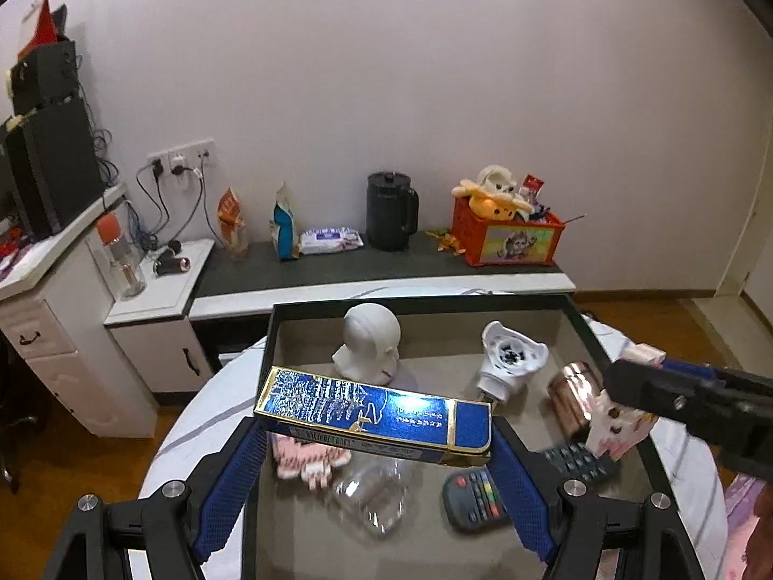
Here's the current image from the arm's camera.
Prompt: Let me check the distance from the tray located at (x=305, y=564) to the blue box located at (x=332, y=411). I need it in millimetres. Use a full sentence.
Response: In the real scene, the tray located at (x=305, y=564) and the blue box located at (x=332, y=411) are separated by 148 millimetres, point to point.

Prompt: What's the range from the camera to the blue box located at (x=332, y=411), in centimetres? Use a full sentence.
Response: From the lens, the blue box located at (x=332, y=411) is about 10.3 centimetres away.

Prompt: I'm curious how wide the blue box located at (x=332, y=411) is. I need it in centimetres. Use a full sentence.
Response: For the blue box located at (x=332, y=411), the width is 2.2 centimetres.

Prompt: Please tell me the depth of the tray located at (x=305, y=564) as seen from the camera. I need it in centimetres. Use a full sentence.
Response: In camera coordinates, the tray located at (x=305, y=564) has a depth of 17.5 centimetres.

